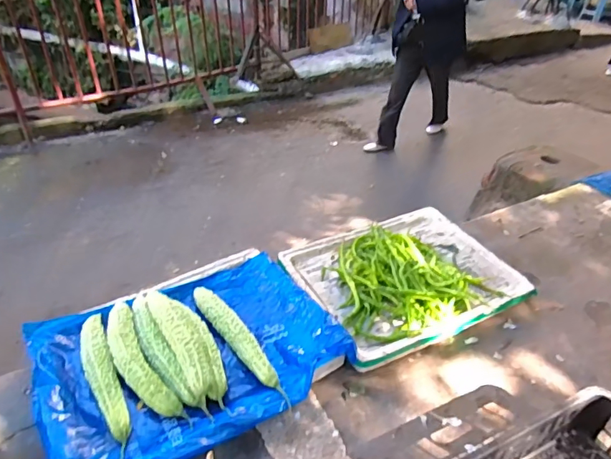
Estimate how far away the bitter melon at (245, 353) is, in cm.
106.6
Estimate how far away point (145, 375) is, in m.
0.975
